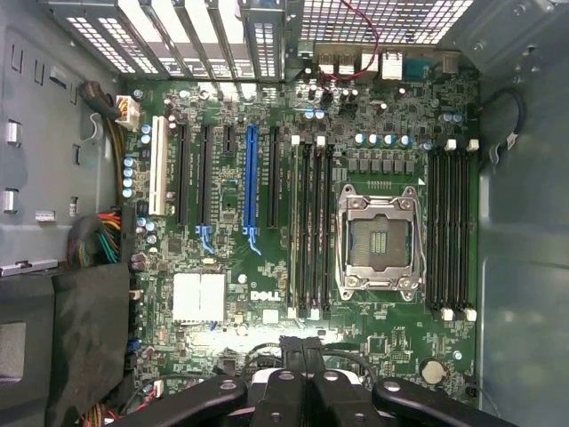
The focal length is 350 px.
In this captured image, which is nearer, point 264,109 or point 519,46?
point 519,46

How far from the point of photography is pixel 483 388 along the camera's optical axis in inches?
12.04

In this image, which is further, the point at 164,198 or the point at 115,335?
the point at 164,198

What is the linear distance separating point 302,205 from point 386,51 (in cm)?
14.8

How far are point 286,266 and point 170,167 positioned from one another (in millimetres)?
138

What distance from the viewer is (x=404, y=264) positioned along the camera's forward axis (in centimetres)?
31.4

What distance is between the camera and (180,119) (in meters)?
0.319

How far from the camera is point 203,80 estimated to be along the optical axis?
31.9cm

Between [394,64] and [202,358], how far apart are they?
30.4 centimetres

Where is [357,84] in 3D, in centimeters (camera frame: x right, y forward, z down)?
(6.8, 32.0, -12.2)

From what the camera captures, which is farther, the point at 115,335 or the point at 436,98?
the point at 436,98

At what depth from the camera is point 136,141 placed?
317mm

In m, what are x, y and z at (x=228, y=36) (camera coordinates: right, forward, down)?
(-0.039, 0.246, -0.128)

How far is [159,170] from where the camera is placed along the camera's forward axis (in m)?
0.304

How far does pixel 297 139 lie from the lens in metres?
0.300

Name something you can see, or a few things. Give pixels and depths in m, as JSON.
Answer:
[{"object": "greenish strip", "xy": [295, 230], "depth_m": 0.314}, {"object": "socket", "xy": [378, 241], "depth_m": 0.314}]

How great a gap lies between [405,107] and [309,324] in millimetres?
216

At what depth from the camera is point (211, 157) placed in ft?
1.036
